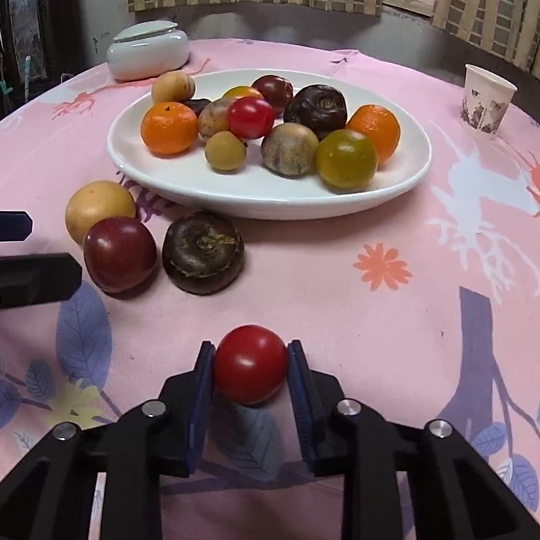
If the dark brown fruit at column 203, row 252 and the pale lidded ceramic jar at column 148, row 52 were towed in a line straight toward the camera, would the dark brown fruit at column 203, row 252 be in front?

Yes.

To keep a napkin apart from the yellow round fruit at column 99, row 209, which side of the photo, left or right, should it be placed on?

Right.

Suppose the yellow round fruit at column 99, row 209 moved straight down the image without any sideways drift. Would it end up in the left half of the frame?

Yes.

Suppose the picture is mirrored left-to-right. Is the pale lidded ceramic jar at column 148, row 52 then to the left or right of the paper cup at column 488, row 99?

Right.

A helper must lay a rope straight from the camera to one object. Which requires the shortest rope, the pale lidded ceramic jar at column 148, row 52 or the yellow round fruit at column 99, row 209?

The yellow round fruit.

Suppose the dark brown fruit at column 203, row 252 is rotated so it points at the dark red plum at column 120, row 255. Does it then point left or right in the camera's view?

Left.

